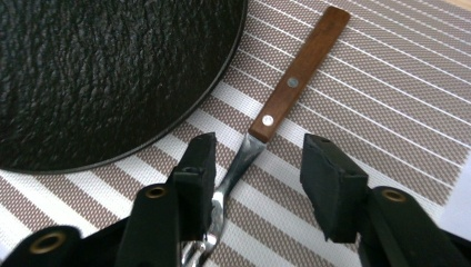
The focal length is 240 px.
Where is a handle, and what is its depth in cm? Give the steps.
Position in the image: (329, 27)
Endpoints: (289, 67), (309, 80)
Size in pixels = √((309 - 289)² + (80 - 67)²) = 24 px
True size ≈ 1.5 cm
Depth = focal length · true size / size in pixels = 240 · 1.5 / 24 = 15.0 cm
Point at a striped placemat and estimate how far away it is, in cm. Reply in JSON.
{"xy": [384, 102], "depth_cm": 14.7}
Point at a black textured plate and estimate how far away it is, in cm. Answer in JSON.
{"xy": [113, 63], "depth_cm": 15.8}
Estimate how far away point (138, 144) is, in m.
0.128
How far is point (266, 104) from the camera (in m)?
0.142
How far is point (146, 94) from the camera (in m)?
0.146
